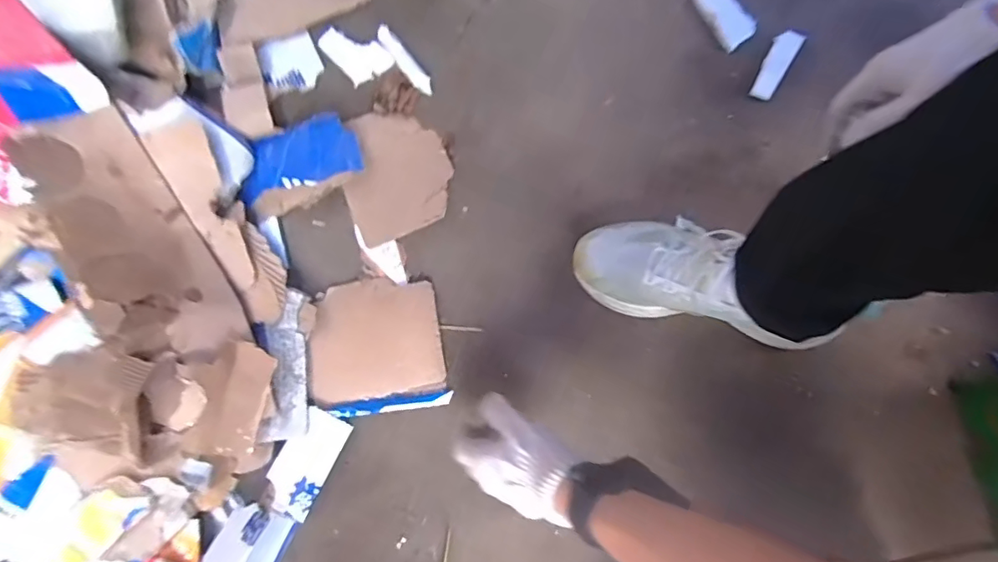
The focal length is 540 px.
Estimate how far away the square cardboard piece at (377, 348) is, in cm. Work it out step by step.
Opposite edges: (307, 341), (442, 341)
Real size ≈ 15.6 cm
Size in the image = 442 - 307 = 135 px
Distance from the camera = focal length × real size / size in the image = 540 × 15.6 / 135 = 62.4 cm
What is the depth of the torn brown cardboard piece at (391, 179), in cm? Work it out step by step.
Opposite edges: (373, 112), (373, 247)
Real size ≈ 16.5 cm
Size in the image = 247 - 112 = 135 px
Distance from the camera = focal length × real size / size in the image = 540 × 16.5 / 135 = 66.0 cm
